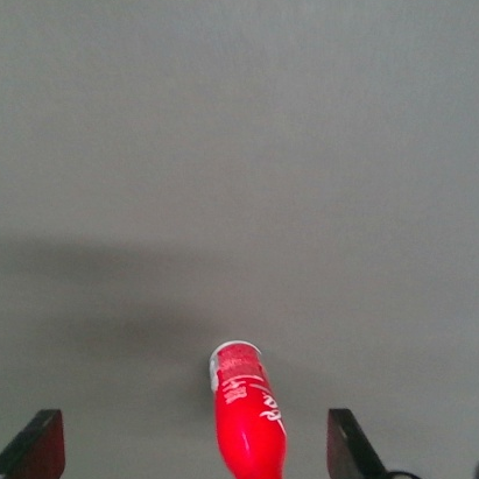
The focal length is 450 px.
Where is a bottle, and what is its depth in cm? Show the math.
Location: (251, 431)
Endpoints: (219, 448), (286, 434)
Span in the image = sqrt((286 - 219)^2 + (448 - 434)^2) = 68 px
Real span ≈ 4.8 cm
Depth = focal length * real span / span in the image = 450 * 4.8 / 68 = 31.8 cm
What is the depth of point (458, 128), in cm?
38.8
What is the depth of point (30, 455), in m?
0.119
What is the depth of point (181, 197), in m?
0.384
